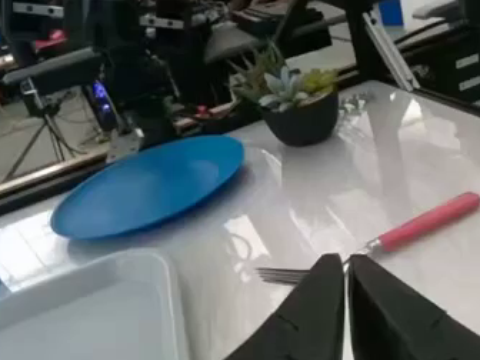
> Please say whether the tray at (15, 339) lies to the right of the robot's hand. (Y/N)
N
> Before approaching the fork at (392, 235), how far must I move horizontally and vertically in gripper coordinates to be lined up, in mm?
right by 53 millimeters; down by 85 millimeters
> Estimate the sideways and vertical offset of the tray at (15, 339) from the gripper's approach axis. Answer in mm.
left by 225 millimeters; down by 163 millimeters
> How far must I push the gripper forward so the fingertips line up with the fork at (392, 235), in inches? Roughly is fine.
about 8 inches
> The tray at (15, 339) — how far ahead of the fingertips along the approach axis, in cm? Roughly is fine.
about 19 centimeters
